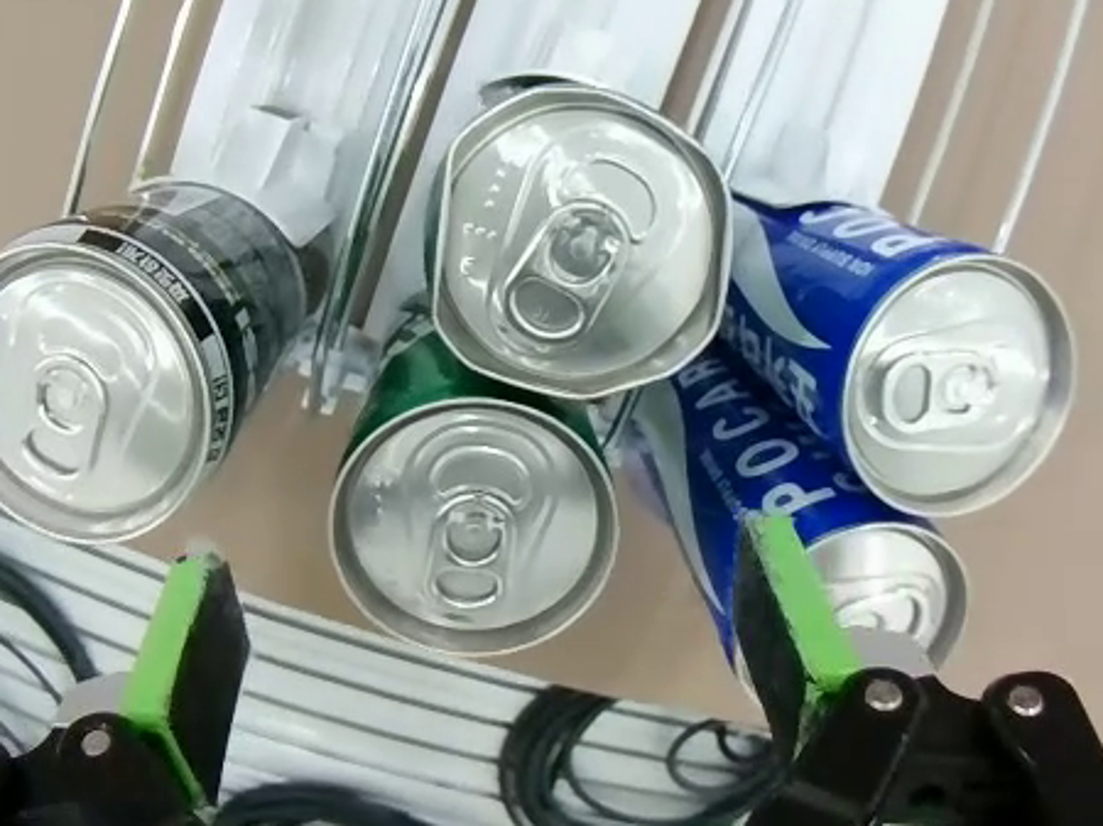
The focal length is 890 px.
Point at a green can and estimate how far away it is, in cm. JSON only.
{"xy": [471, 535], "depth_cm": 15.1}
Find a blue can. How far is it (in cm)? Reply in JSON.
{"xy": [908, 341], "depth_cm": 15.1}
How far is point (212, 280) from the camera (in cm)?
15.0
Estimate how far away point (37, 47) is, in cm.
25.0
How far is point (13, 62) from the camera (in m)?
0.25
